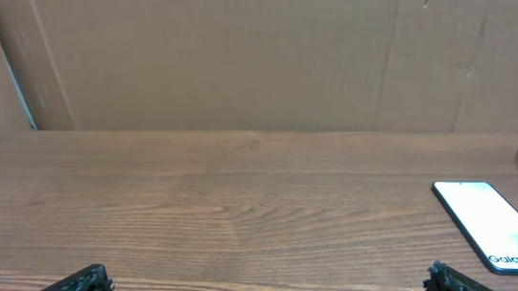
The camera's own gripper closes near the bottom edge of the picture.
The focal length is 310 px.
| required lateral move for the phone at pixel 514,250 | Right. |
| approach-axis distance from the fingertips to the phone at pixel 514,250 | 174 millimetres. |
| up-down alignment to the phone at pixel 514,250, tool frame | 134 millimetres down. |
